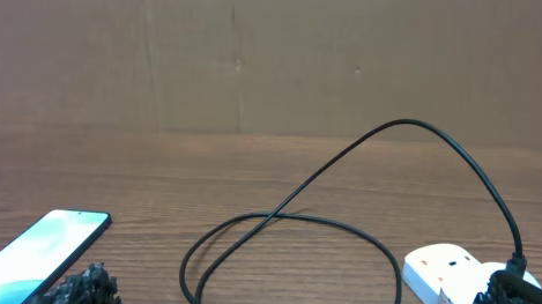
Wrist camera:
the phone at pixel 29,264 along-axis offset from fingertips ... 19.8 centimetres.
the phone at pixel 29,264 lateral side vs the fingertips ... Left.
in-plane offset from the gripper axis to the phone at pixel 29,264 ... Left by 25.9 centimetres, then down by 16.9 centimetres.
